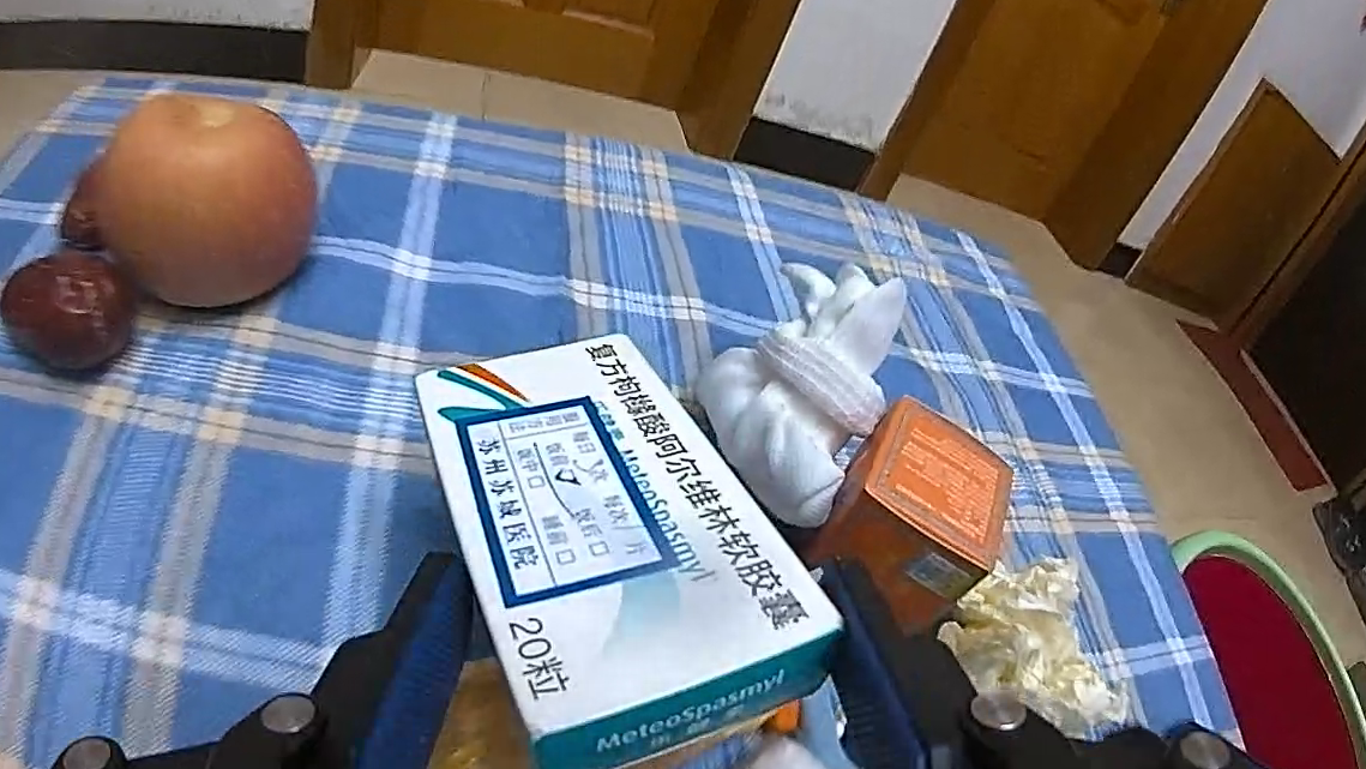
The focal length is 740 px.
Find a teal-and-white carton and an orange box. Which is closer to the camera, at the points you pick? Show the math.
Teal-and-white carton: pixel (651, 612), depth ≈ 10.3 cm
Orange box: pixel (918, 509), depth ≈ 18.4 cm
Depths: 10.3 < 18.4
Closer to the camera: teal-and-white carton
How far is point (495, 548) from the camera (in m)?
0.112
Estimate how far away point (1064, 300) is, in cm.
181.4
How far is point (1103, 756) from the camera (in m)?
0.067
